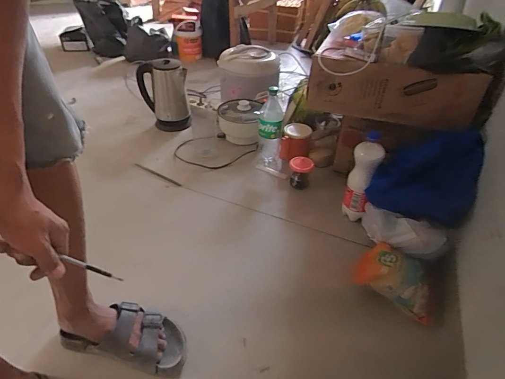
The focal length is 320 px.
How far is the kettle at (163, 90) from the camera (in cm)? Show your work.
Opposite edges: (163, 58), (163, 131)
True size: about 29.8 cm
Size in the image = 131 - 58 = 73 px
Distance from the camera = focal length * true size / size in the image = 320 * 29.8 / 73 = 130.6 cm
